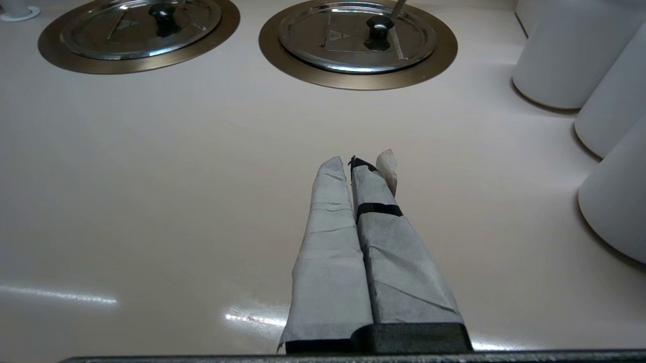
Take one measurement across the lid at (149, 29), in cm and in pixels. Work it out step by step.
Real size ≈ 24.4 cm
Edges: (63, 29), (212, 29)
Size in the image = 212 - 63 = 149 px
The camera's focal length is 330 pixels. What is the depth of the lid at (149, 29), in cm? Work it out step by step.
Distance from the camera = focal length * real size / size in the image = 330 * 24.4 / 149 = 54.0 cm
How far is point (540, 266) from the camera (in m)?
0.276
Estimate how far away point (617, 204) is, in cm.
26.7
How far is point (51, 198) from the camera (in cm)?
31.9
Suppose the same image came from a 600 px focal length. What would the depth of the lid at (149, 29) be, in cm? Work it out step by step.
Distance from the camera = focal length * real size / size in the image = 600 * 24.4 / 149 = 98.3 cm
